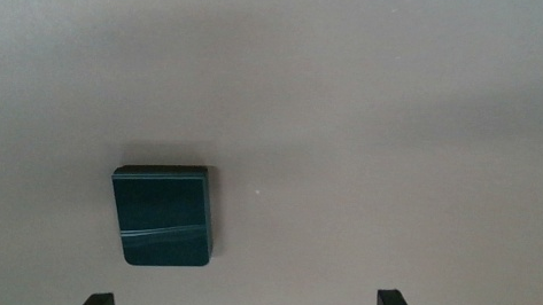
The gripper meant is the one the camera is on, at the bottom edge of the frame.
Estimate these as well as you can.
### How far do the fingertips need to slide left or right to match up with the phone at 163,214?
I'd say 74 millimetres left.

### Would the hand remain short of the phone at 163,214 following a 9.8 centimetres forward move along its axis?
Yes

